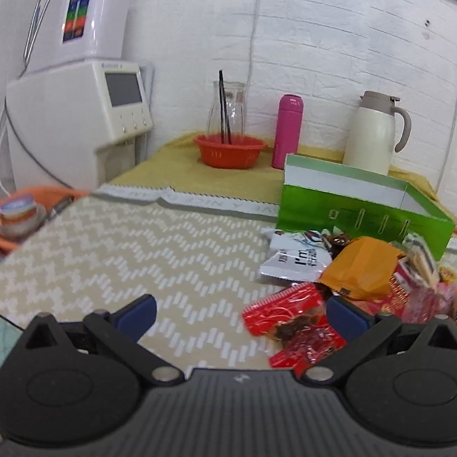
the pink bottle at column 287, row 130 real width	63 mm.
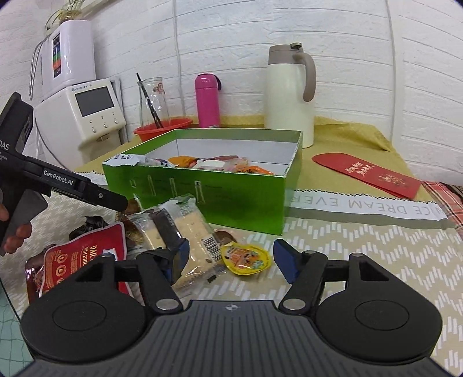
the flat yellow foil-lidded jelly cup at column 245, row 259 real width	45 mm.
